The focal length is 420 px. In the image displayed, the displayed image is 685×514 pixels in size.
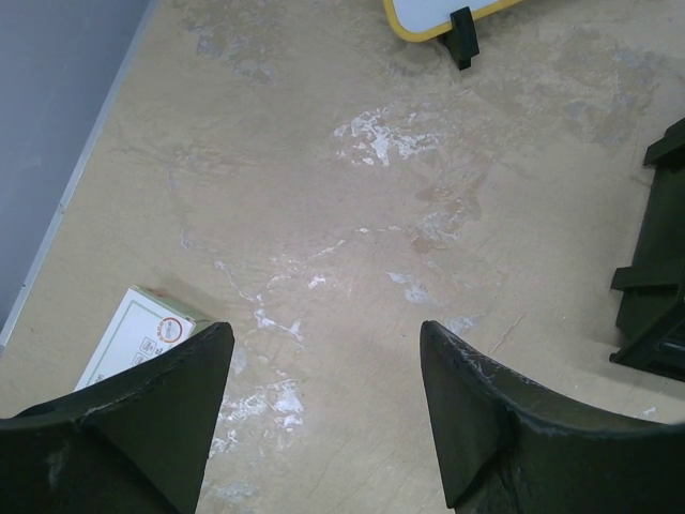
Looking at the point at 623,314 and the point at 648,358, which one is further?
the point at 623,314

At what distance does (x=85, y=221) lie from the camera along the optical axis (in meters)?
0.336

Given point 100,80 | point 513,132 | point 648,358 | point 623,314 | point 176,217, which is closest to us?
point 648,358

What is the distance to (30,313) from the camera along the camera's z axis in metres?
0.334

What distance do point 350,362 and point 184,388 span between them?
8.21 inches

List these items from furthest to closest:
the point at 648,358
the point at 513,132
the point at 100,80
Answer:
the point at 100,80
the point at 513,132
the point at 648,358

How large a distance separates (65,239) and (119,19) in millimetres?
195

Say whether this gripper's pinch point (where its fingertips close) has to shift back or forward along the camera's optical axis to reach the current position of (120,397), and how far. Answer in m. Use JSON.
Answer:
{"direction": "back", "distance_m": 0.069}

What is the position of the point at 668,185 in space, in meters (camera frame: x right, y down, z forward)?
(0.209, -0.049, 0.269)

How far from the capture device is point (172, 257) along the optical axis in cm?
32.4

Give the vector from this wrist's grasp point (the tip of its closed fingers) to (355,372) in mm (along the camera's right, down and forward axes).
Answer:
(14, 55, 152)

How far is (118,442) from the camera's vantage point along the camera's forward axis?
0.072 metres

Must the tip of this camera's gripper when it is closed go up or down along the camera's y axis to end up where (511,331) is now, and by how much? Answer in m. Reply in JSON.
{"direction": "down", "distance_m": 0.025}

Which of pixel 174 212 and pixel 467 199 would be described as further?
pixel 174 212

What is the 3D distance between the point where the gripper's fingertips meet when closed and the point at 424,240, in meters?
0.173

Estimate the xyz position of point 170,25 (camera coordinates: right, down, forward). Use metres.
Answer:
(-0.149, -0.198, 0.346)

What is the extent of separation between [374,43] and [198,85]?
0.477ft

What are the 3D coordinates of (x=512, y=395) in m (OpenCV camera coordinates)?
(0.032, 0.027, 0.081)

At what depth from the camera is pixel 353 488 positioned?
29.2cm

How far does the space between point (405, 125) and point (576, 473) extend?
29.3cm

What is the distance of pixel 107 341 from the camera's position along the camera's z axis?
0.286 meters

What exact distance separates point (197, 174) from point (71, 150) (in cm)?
13.5

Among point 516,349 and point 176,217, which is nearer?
point 516,349

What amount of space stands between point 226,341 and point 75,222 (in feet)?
0.906

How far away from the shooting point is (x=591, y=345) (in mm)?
284

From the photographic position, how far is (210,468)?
0.305 metres

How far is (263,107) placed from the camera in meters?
0.328
